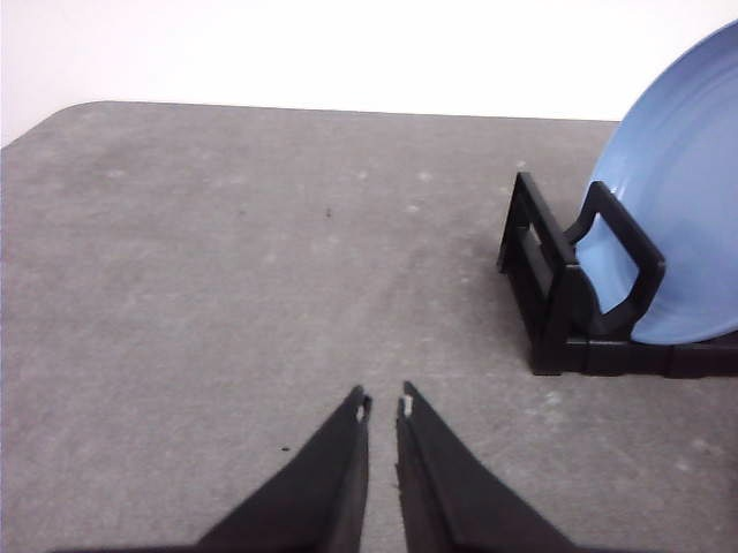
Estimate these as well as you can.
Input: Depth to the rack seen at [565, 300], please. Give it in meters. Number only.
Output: 0.286
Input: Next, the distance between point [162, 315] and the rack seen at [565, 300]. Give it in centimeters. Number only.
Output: 25.3
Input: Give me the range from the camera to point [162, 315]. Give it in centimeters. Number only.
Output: 34.7
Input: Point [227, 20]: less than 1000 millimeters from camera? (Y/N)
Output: Y.
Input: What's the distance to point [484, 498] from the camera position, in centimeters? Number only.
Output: 7.9
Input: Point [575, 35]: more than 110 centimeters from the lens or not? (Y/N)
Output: N.
